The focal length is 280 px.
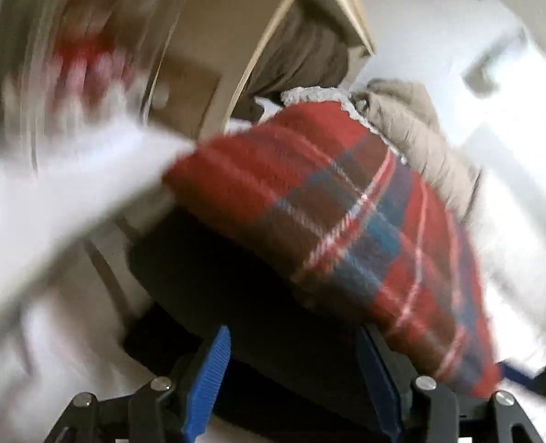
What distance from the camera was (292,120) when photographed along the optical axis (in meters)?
0.16

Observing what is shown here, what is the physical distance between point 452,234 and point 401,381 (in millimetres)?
191

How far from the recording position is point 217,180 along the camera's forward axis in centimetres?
11.9

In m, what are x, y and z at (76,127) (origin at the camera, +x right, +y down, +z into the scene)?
(-0.184, -0.094, 0.205)

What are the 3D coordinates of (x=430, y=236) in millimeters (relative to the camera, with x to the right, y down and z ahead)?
(112, 8, 178)

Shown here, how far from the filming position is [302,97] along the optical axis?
579mm

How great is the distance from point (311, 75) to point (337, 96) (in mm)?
112

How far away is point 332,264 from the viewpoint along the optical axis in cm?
11.0

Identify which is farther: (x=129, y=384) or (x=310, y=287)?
(x=129, y=384)

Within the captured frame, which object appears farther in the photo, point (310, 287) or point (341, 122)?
point (341, 122)

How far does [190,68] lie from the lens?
278 millimetres

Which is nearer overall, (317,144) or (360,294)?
(360,294)

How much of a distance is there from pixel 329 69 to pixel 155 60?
57.2 centimetres

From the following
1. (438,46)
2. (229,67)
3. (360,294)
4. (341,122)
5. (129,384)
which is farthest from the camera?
(438,46)

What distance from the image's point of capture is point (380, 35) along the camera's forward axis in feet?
3.26

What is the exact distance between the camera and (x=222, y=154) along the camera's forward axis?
0.418 ft

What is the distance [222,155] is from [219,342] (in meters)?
0.08

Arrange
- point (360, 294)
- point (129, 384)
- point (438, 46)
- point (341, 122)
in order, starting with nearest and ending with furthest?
point (360, 294)
point (129, 384)
point (341, 122)
point (438, 46)

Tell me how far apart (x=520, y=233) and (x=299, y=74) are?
933 millimetres

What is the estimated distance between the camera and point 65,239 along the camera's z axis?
165mm

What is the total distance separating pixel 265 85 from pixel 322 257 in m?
0.39

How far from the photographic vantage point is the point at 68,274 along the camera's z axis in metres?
0.16

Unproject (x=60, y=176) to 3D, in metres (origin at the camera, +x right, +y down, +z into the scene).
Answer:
(-0.186, -0.046, 0.191)
